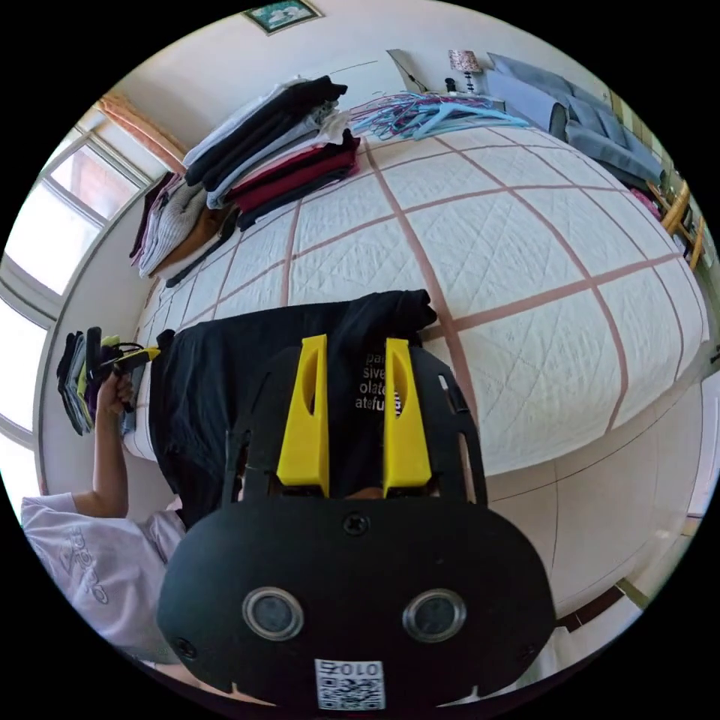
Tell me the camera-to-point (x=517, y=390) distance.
158 millimetres.
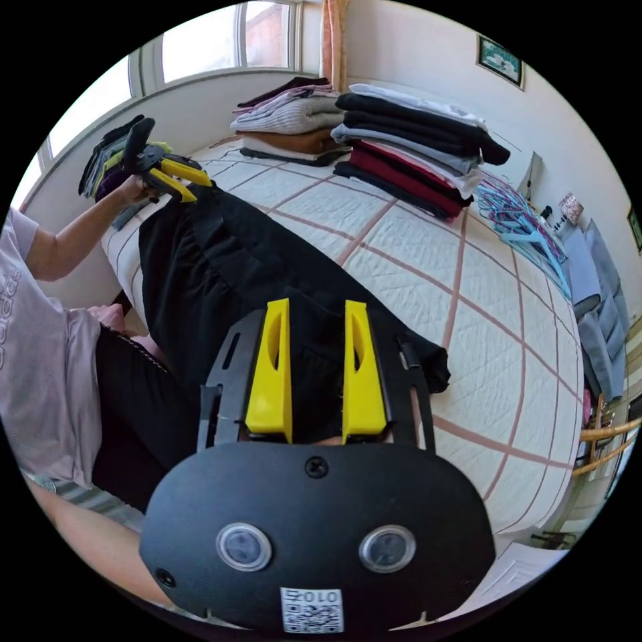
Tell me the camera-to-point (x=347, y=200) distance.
365 millimetres.
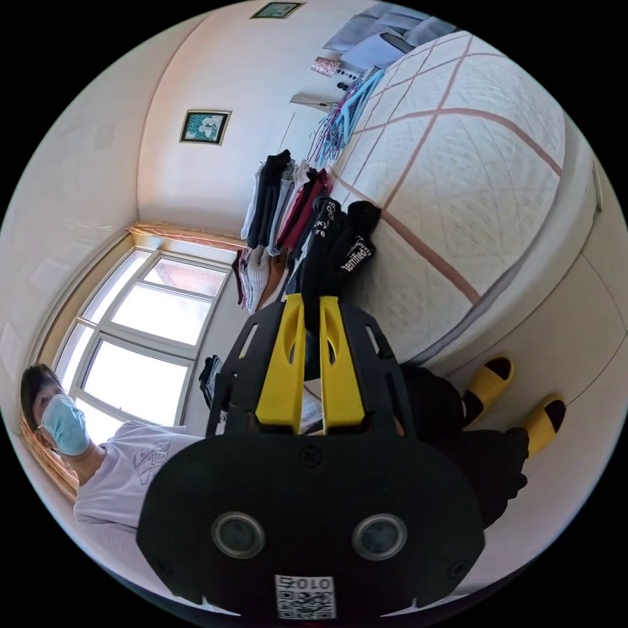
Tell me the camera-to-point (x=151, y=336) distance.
1422 millimetres.
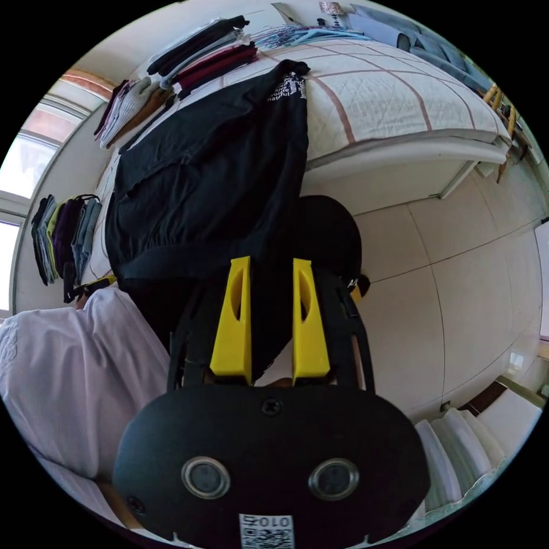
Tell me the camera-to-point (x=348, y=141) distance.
225 millimetres.
